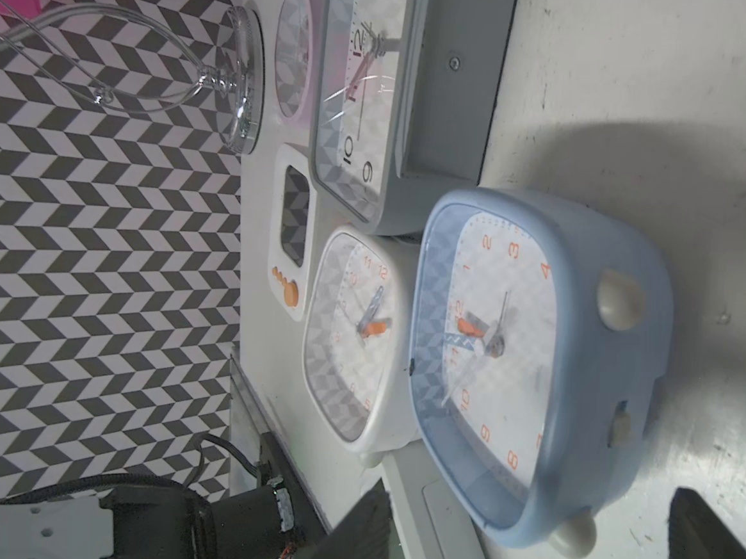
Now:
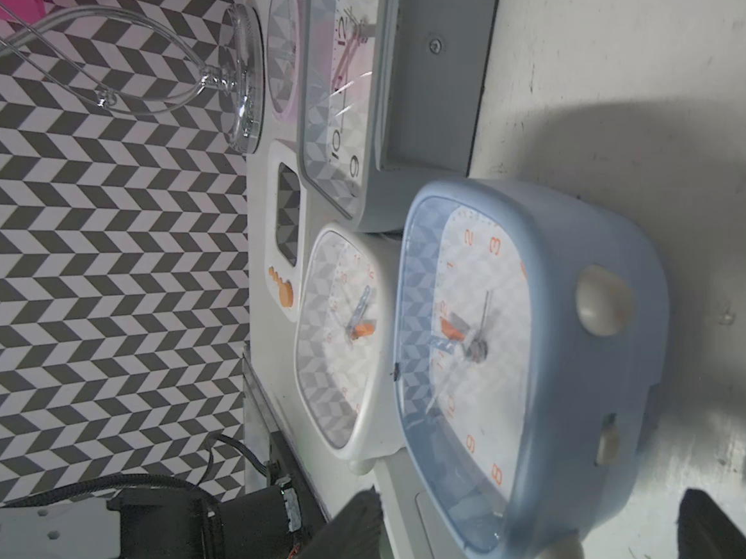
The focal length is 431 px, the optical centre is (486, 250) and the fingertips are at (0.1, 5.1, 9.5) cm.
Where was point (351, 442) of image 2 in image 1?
[364, 435]
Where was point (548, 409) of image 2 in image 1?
[569, 395]
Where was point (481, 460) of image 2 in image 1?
[495, 448]
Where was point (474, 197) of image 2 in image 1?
[497, 205]
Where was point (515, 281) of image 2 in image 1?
[534, 282]
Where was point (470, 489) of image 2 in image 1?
[484, 474]
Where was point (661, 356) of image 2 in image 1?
[666, 351]
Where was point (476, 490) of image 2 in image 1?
[491, 474]
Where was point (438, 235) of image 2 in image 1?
[454, 240]
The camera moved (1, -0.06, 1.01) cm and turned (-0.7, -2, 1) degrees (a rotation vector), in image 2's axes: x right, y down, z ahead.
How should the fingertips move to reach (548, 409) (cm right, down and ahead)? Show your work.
Same point in image 1: (569, 395)
Lens distortion: small
Corrected for the turn = (569, 395) rotated by (0.7, 2, -1) degrees = (587, 389)
Parallax in x = 587 - 548 = 39 px
Pixels from centre = 587 - 486 = 101 px
Depth = (focal length · move right - pixels from centre · move ahead) / parallax = (431 · 1 - 101 · 1.01) / 39 = (431 - 102.01) / 39 = 328.99 / 39 = 8.4 cm
Right of the camera ≈ 1.2 cm
Down from the camera ≈ 2.9 cm
From the fingertips = (right, down, depth) - fingertips = (1.2, 2.9, 8.4) - (0.1, 5.1, 9.5) = (1.1, -2.2, -1.1) cm
Between the fingers? no
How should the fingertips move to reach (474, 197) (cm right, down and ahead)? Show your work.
Same point in image 1: (497, 205)
Lens distortion: small
Corrected for the turn = (497, 205) rotated by (0.7, 2, -1) degrees = (511, 199)
Parallax in x = 511 - 474 = 37 px
Pixels from centre = 511 - 486 = 25 px
Depth = (focal length · move right - pixels from centre · move ahead) / parallax = (431 · 1 - 25 · 1.01) / 37 = (431 - 25.25) / 37 = 405.75 / 37 = 11.0 cm
Right of the camera = (x - centre x) · depth / focal length = (474 - 486) · 11.0 / 431 = -0.3 cm
Down from the camera = (y - centre y) · depth / focal length = (197 - 250) · 11.0 / 431 = -1.4 cm
From the fingertips = (right, down, depth) - fingertips = (-0.3, -1.4, 11.0) - (0.1, 5.1, 9.5) = (-0.4, -6.5, 1.5) cm
Between the fingers? no
